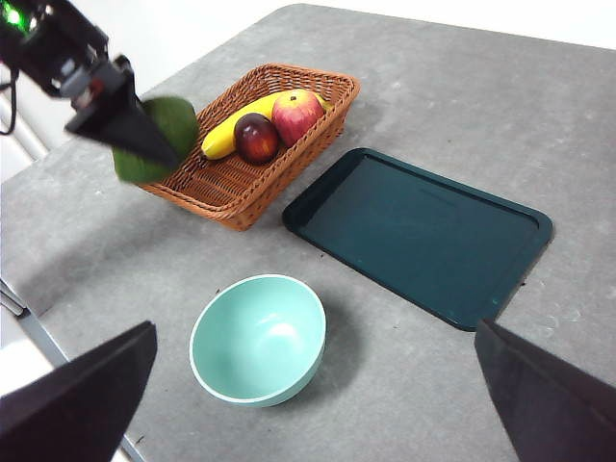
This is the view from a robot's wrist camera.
Query: What forward advance puts the fingertips level with the teal bowl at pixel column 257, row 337?
A. 36.6 cm B. 17.5 cm C. 25.3 cm D. 12.2 cm
Result: C.
Query: What forward advance puts the fingertips level with the dark green tray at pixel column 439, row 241?
A. 17.5 cm B. 32.3 cm
Result: B.
Query: To grab the teal bowl, do I steer left or right?
A. left B. right
Result: A.
Query: Relative to my fingertips, how far to the side is the dark green tray?
A. 13.2 cm to the left B. 13.2 cm to the right
Result: B.
